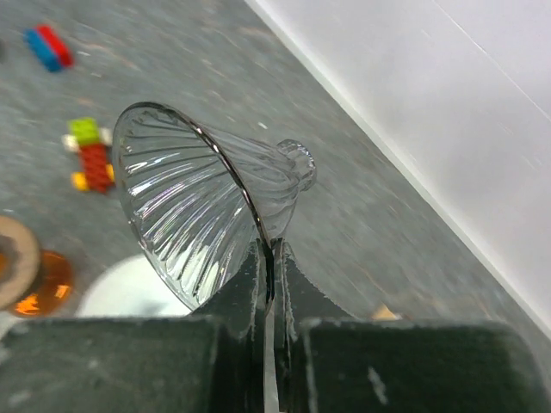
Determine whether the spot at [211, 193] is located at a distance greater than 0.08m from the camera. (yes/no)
Yes.
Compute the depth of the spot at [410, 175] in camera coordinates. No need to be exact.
Approx. 0.67m.
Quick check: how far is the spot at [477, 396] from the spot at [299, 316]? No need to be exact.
Approx. 0.05m.
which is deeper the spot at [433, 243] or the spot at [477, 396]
The spot at [433, 243].
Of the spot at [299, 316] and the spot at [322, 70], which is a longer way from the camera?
The spot at [322, 70].
